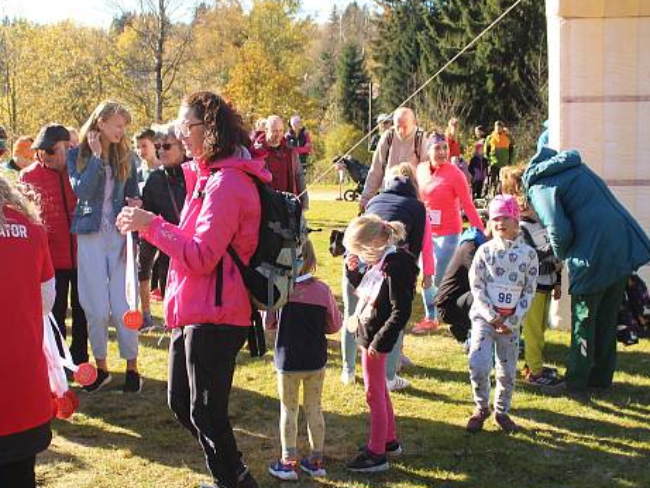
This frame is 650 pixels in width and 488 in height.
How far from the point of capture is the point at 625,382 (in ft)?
22.4

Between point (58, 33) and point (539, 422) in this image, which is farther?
point (58, 33)

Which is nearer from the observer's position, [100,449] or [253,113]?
[100,449]

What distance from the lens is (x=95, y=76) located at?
36.9 metres

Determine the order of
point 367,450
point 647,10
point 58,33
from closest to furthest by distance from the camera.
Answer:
point 367,450 < point 647,10 < point 58,33

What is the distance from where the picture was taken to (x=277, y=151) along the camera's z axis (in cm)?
902

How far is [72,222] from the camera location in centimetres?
617

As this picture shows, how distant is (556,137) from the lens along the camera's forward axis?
8.30 m

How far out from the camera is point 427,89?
122 ft

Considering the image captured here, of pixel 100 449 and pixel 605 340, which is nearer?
pixel 100 449

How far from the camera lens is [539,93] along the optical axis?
3370 cm

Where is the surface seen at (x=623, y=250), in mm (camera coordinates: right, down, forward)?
(2230, 48, 6393)

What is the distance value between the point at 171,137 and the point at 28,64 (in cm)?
3909

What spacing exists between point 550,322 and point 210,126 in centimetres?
555

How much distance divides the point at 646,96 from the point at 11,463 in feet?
22.4

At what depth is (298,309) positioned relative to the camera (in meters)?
4.75

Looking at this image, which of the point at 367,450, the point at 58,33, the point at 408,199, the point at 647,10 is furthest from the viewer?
the point at 58,33

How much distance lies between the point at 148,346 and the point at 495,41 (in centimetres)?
2945

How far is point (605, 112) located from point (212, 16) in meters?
43.6

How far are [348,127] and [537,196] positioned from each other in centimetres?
3702

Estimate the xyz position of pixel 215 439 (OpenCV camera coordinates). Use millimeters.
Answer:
(-538, 953, 4063)

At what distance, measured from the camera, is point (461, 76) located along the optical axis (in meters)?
35.6

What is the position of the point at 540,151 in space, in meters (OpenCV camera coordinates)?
(1.76, -0.76, 6.98)
